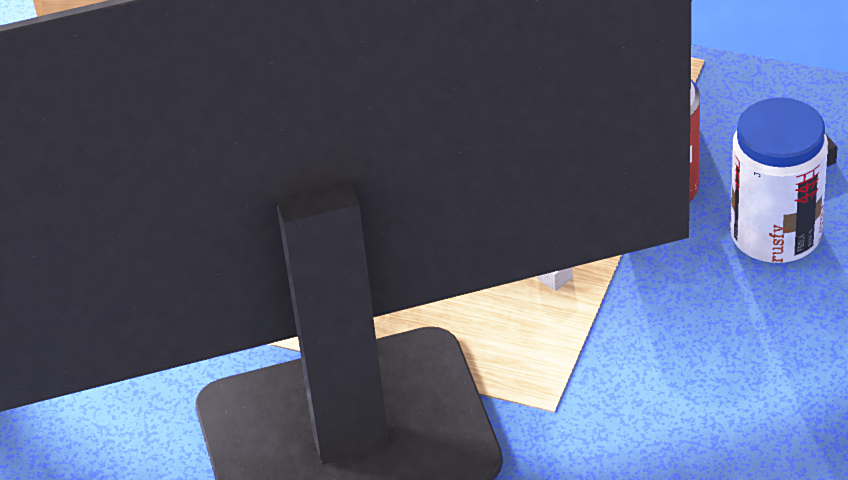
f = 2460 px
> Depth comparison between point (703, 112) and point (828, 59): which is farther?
Point (828, 59).
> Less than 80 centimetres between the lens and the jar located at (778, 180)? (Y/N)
N.
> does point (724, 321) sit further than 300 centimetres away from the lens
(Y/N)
N.
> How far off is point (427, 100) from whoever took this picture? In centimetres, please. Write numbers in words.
One hundred seventy-two centimetres.
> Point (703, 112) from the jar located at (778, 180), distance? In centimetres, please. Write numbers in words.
Twenty-two centimetres.
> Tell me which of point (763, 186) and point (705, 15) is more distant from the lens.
Point (705, 15).
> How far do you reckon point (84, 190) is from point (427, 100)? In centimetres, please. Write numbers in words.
Twenty-five centimetres.
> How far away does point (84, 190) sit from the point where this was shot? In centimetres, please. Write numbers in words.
One hundred sixty-nine centimetres.
